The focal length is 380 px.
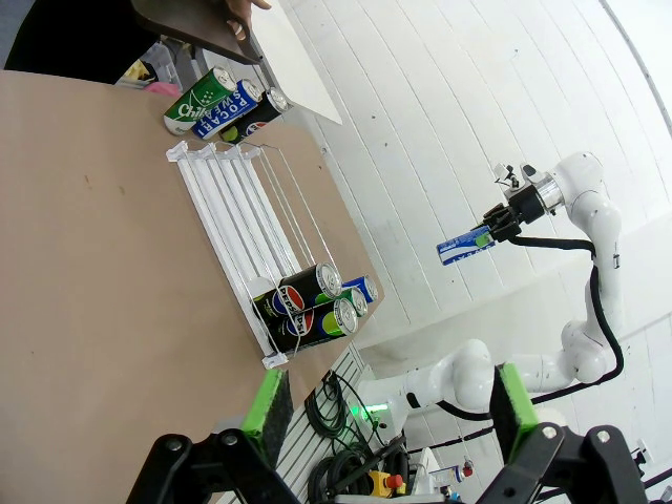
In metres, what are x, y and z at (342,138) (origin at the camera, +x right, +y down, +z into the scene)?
(0.047, -0.680, 2.132)

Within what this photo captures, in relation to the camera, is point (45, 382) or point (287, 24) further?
point (287, 24)

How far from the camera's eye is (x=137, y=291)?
0.416 metres

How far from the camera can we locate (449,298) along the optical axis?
6.774 feet

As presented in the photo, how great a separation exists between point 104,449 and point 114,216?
277 mm

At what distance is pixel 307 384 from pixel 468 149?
1672mm

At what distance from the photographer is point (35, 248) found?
12.15 inches

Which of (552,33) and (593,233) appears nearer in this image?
(593,233)

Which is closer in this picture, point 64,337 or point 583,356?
point 64,337

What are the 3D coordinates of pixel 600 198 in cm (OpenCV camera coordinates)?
(57.3, -12.3, 67.7)

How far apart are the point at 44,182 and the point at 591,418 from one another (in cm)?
269.7

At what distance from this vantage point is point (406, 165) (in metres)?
2.034

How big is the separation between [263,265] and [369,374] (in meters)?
0.676

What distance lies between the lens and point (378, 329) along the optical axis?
88.37 inches

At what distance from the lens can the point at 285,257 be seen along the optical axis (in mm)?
738

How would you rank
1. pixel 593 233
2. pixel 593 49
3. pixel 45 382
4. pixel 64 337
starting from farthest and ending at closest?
pixel 593 49, pixel 593 233, pixel 64 337, pixel 45 382

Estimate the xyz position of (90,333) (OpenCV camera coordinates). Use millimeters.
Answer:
(-257, 82, 339)

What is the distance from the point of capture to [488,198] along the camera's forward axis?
75.14 inches

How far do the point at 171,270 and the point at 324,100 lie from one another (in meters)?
1.280

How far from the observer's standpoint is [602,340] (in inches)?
29.75

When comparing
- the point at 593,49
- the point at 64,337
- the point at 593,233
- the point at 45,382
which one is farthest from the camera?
the point at 593,49

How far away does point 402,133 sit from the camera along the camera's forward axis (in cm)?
201.3

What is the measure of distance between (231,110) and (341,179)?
1.590m
